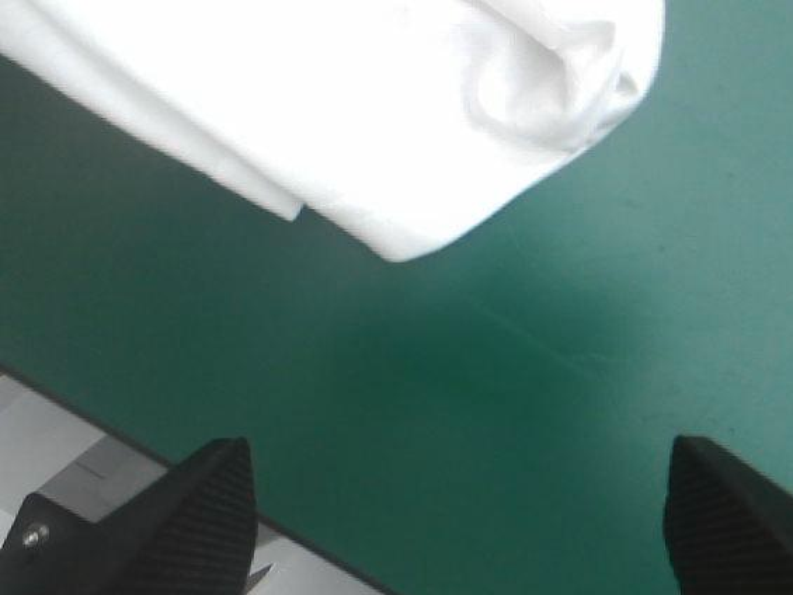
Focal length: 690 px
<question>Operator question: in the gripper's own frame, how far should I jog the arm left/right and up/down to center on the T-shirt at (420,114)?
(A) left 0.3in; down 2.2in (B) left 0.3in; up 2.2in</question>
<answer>B</answer>
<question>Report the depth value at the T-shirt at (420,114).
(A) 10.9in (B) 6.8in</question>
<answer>B</answer>
